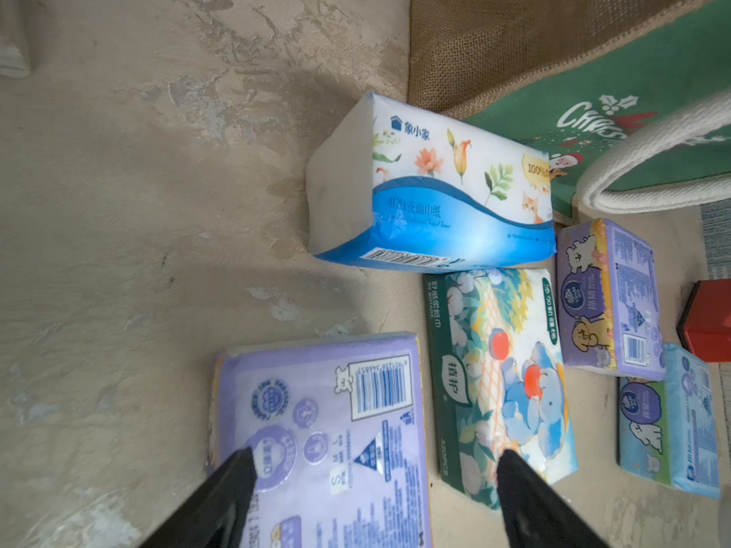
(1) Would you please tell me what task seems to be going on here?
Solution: It looks like a gripper is handling packs of tissues beside a bag, perhaps to pack or unpack them.
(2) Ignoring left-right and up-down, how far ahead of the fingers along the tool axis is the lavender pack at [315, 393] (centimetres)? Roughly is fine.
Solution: 3 centimetres
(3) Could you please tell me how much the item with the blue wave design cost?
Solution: I'm afraid the photo doesn't show what it cost, so I can't tell.
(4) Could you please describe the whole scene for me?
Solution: Several soft packs in lavender, white and blue, and green designs lie on a worn, beige surface. A green and brown bag with a Christmas design and a white rope handle stands at the upper right, with a red object near the right edge. Two dark gripper fingers reach in from the bottom of the view.
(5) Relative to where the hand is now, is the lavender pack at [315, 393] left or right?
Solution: left
